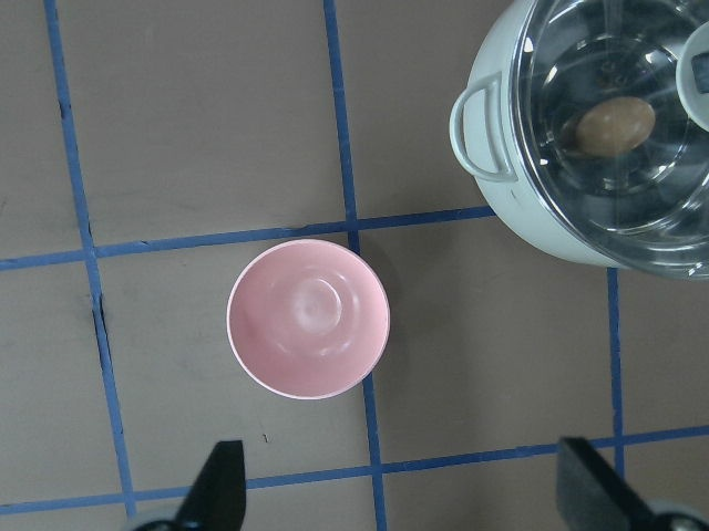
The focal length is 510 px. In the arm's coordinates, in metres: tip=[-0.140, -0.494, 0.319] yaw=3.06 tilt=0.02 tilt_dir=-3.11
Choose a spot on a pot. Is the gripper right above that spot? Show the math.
Pot: at (579, 118)
Going straight down, the gripper lands at: (364, 299)
Offset right in the image ~ 0.176 m
Offset up in the image ~ 0.148 m
Image right, in the arm's axes = (cos(yaw), sin(yaw)) = (cos(3.06), sin(3.06)) = (-0.997, 0.082)
Image up, in the arm's axes = (-sin(yaw), cos(yaw)) = (-0.082, -0.997)
Move = offset right * image right + offset up * image up = 0.176 * (-0.997, 0.082) + 0.148 * (-0.082, -0.997) = (-0.188, -0.133) m
Goal = tip + move = (-0.140, -0.494) + (-0.188, -0.133) = (-0.328, -0.627) m
Length of the move = sqrt((-0.188)**2 + (-0.133)**2) = 0.230 m
Lined up (within 0.02 m)? 0.230 >= 0.02, so no
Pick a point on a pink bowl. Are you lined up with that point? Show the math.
Pink bowl: at (308, 306)
Going straight down, the gripper lands at: (364, 299)
Offset right in the image ~ -0.050 m
Offset up in the image ~ -0.009 m
Image right, in the arm's axes = (cos(yaw), sin(yaw)) = (cos(3.06), sin(3.06)) = (-0.997, 0.082)
Image up, in the arm's axes = (-sin(yaw), cos(yaw)) = (-0.082, -0.997)
Move = offset right * image right + offset up * image up = -0.050 * (-0.997, 0.082) + (-0.009) * (-0.082, -0.997) = (0.051, 0.005) m
Goal = tip + move = (-0.140, -0.494) + (0.051, 0.005) = (-0.089, -0.489) m
Length of the move = sqrt(0.051**2 + 0.005**2) = 0.051 m
Lined up (within 0.02 m)? 0.051 >= 0.02, so no
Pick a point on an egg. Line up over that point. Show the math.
Egg: at (618, 124)
Going straight down, the gripper lands at: (364, 299)
Offset right in the image ~ 0.195 m
Offset up in the image ~ 0.139 m
Image right, in the arm's axes = (cos(yaw), sin(yaw)) = (cos(3.06), sin(3.06)) = (-0.997, 0.082)
Image up, in the arm's axes = (-sin(yaw), cos(yaw)) = (-0.082, -0.997)
Move = offset right * image right + offset up * image up = 0.195 * (-0.997, 0.082) + 0.139 * (-0.082, -0.997) = (-0.206, -0.123) m
Goal = tip + move = (-0.140, -0.494) + (-0.206, -0.123) = (-0.346, -0.617) m
Length of the move = sqrt((-0.206)**2 + (-0.123)**2) = 0.240 m
Lined up to begin with (within 0.02 m)? 0.240 >= 0.02, so no
